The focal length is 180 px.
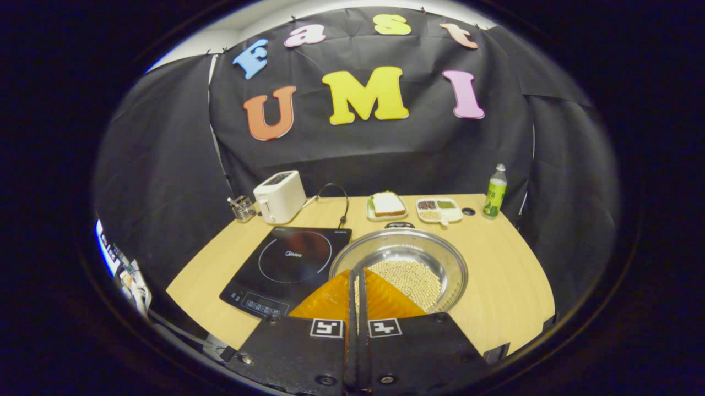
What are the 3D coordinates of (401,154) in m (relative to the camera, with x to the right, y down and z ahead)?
(0.227, -0.253, 0.794)

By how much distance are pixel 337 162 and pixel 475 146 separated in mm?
720

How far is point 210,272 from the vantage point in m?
0.39

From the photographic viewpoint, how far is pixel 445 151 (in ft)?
2.48

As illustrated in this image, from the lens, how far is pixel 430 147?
756 mm

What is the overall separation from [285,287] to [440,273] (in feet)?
1.14

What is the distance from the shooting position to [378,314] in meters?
0.08

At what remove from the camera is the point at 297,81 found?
2.112 feet

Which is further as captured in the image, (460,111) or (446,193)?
(446,193)

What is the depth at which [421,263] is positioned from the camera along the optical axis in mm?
387

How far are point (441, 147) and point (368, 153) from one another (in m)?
0.36

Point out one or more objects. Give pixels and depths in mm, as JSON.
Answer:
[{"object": "pot", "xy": [399, 269], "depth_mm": 385}]

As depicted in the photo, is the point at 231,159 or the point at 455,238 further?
the point at 231,159

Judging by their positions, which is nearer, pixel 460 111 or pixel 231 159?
pixel 460 111

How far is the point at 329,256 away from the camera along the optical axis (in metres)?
0.41

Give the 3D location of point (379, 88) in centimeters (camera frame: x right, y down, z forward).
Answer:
(11.5, -58.5, 64.6)

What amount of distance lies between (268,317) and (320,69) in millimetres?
962

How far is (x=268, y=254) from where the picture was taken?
1.385 ft
